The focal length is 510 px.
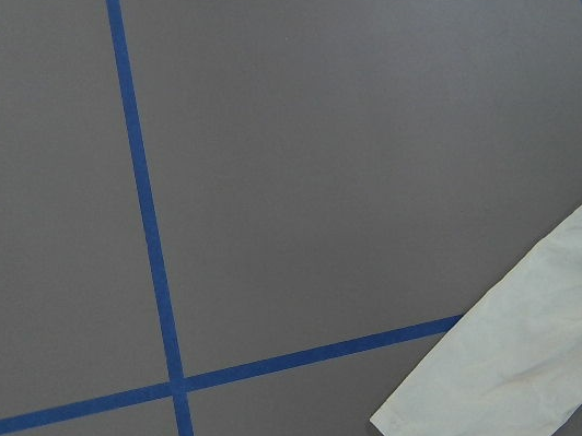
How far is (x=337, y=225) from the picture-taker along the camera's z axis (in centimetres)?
38.7

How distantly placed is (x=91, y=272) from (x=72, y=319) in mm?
34

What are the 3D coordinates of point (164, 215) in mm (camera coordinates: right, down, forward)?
(-93, -2, 374)

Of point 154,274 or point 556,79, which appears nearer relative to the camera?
point 154,274

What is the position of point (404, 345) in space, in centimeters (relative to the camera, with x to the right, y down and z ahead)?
(8.4, 9.5, 37.7)

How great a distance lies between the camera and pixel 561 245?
0.400 m

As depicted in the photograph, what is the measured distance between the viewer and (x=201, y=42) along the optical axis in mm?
400

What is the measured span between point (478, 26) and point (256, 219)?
250 mm

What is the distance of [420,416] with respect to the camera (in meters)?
0.365

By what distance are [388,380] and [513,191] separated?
7.04 inches

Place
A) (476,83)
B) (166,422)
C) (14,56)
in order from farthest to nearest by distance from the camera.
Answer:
1. (476,83)
2. (14,56)
3. (166,422)

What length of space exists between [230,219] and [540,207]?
246mm

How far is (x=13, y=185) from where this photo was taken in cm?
36.6

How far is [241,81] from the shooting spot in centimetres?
39.8

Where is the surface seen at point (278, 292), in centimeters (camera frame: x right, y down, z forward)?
(-0.9, 5.5, 37.4)

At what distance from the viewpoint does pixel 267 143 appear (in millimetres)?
392

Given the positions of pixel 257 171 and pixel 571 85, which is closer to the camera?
pixel 257 171

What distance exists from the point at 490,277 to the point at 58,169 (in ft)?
1.098

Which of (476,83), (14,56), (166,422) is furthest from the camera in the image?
(476,83)

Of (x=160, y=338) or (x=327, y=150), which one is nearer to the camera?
(x=160, y=338)

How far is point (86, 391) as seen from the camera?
1.143 ft

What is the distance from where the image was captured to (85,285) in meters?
0.360

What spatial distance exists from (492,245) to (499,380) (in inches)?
3.97
